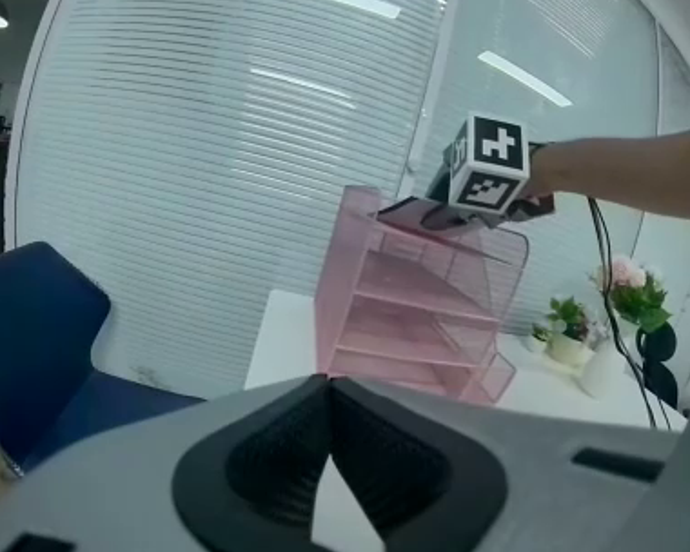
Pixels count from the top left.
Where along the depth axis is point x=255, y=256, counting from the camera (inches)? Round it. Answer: 25
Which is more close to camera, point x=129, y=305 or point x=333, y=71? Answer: point x=333, y=71
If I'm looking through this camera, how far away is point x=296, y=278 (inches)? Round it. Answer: 26
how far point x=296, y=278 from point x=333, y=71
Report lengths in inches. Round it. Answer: 20
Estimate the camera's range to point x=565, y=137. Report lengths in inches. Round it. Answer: 26
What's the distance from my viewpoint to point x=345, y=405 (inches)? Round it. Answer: 4
